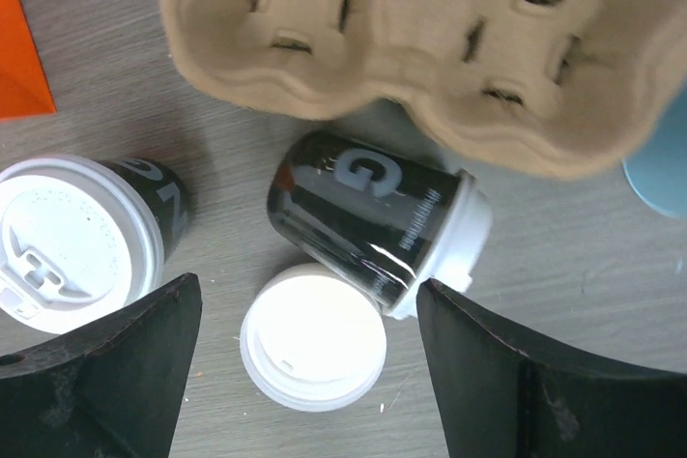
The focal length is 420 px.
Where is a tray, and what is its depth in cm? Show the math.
Pixel: (434, 68)
Edges: (198, 89), (679, 89)
Size in pixels = 679 - 198 = 481 px
Physical size ≈ 19.7 cm
Depth = focal length × physical size / size in pixels = 420 × 19.7 / 481 = 17.2 cm
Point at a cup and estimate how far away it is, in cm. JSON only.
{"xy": [366, 217], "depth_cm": 20.3}
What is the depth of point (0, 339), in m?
0.34
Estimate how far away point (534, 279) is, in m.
0.28
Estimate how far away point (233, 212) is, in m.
0.29
